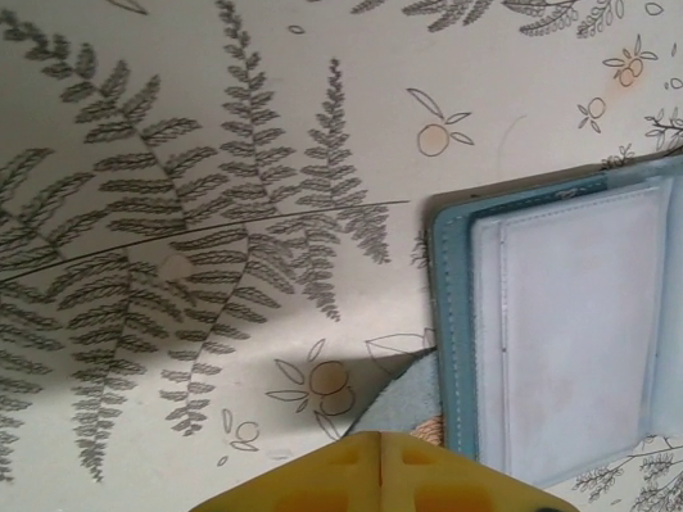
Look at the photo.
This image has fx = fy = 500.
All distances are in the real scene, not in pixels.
Going straight from pixel 161,436 to pixel 410,340 covers 6.8 cm.
The distance from the camera to pixel 320,168 is 11.7 cm.
The scene depth at pixel 623,347 is 15.3 cm.
Depth comparison of pixel 410,340 and pixel 100,325: the farther is pixel 410,340.
Measured from the camera, pixel 527,204 is 13.3 cm away.
The real-world distance between pixel 320,168 and pixel 623,347 is approximately 11.3 cm.
